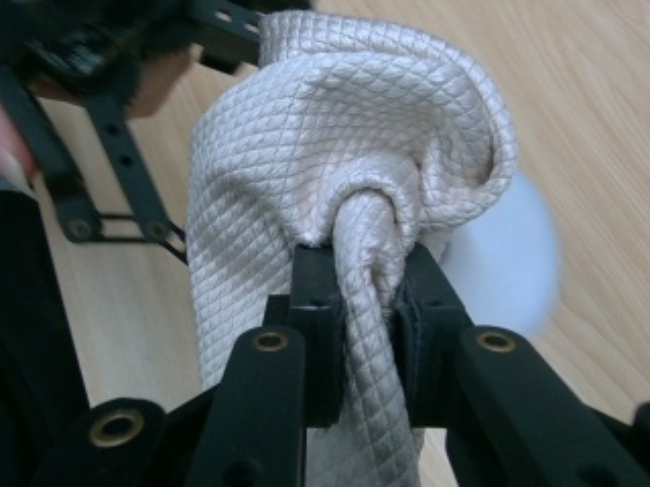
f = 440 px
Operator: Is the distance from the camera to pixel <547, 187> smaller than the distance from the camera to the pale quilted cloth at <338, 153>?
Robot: No
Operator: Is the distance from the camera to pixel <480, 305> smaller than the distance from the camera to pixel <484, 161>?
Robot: No
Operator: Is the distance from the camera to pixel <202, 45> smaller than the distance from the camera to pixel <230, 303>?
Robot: No
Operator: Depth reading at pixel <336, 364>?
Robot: 7.8 centimetres
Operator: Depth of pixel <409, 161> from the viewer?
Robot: 9.7 centimetres
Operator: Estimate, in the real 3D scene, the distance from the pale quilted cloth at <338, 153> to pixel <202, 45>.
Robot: 8.7 centimetres
